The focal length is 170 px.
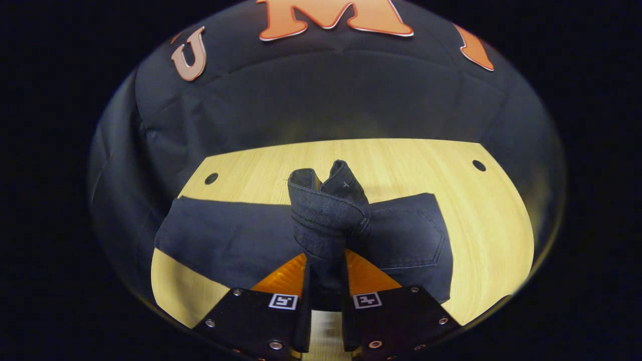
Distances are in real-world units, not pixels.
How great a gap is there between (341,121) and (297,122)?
129 mm

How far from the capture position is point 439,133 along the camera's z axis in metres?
0.407

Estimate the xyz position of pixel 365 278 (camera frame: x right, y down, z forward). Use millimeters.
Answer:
(31, 74, 90)

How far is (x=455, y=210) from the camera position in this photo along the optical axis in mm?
270

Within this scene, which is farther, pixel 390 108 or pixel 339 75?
pixel 390 108

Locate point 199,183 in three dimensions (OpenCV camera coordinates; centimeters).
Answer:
(-42.6, -0.5, 44.2)

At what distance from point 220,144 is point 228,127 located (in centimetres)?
11.6

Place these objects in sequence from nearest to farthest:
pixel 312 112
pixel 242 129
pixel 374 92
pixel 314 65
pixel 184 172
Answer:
pixel 314 65, pixel 374 92, pixel 312 112, pixel 242 129, pixel 184 172

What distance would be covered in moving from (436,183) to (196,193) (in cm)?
71.3

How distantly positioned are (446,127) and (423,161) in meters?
0.184

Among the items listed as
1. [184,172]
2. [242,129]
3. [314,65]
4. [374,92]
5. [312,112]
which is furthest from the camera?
[184,172]

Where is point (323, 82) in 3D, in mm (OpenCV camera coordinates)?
(6, -284, 318)

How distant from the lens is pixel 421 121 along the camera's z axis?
0.379m

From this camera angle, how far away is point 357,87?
0.321 meters

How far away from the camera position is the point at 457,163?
0.380 meters

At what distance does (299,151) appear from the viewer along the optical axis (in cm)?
48.8

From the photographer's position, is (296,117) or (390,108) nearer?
(390,108)

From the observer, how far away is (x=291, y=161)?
0.456 m

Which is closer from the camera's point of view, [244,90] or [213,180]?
[244,90]

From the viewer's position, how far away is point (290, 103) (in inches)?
14.78

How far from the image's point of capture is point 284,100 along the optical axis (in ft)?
1.199

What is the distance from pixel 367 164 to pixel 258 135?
36.5 centimetres

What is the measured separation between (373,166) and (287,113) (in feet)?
0.961
